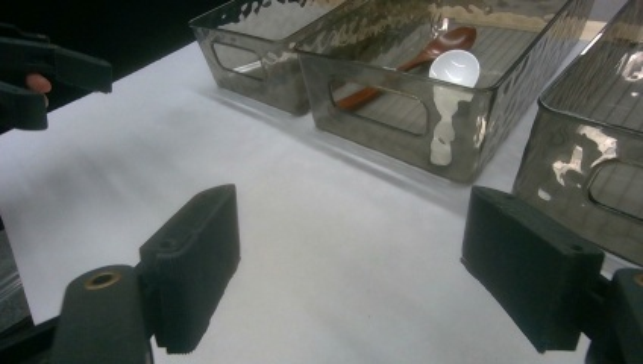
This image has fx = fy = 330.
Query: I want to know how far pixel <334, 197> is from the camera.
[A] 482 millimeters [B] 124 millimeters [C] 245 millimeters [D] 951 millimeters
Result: C
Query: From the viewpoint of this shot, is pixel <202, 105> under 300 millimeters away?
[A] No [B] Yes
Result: A
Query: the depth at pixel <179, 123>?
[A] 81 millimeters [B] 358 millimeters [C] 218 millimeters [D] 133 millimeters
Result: B
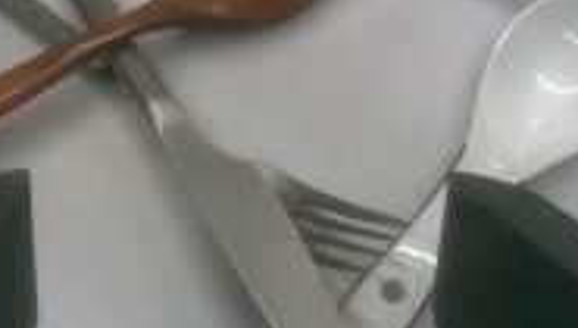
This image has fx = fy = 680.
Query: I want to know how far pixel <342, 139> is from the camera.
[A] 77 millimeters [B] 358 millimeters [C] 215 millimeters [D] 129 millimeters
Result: C
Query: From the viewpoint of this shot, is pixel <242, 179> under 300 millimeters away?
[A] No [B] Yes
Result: B
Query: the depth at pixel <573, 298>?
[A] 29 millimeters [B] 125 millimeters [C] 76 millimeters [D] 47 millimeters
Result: C
